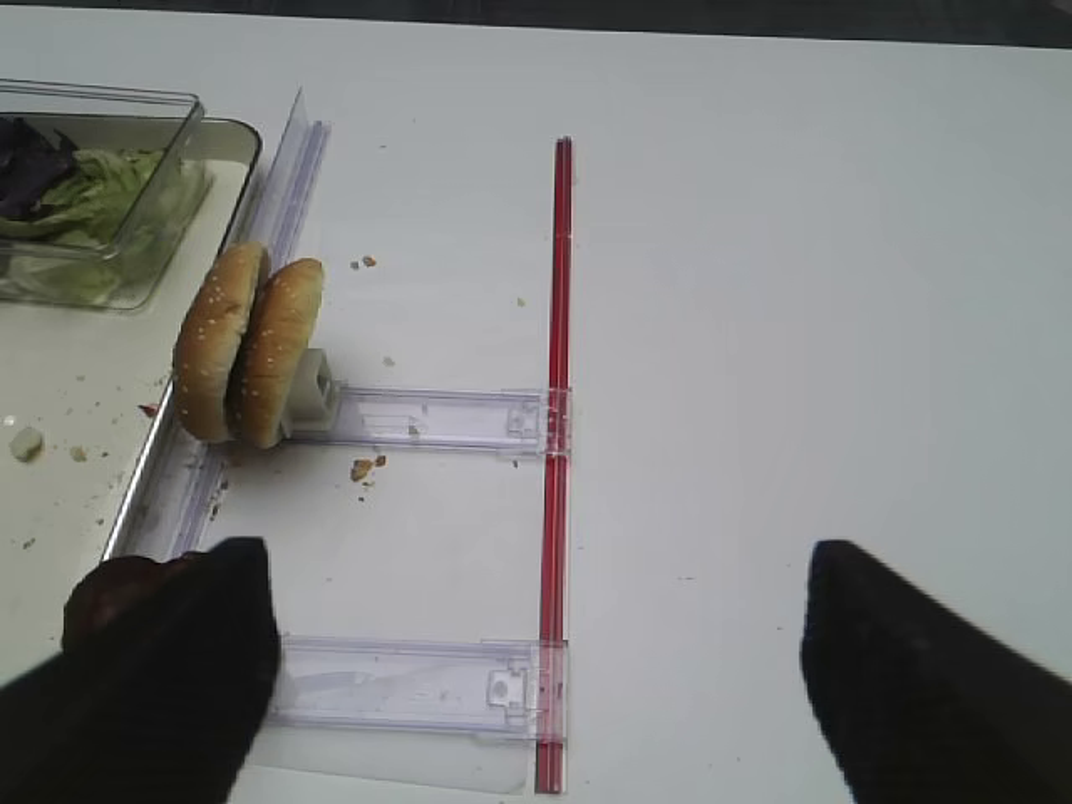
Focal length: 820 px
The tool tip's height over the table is 0.229 m.
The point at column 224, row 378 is 0.079 m above the table.
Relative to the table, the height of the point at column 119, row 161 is 0.027 m.
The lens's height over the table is 0.344 m.
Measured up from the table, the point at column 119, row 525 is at 0.015 m.
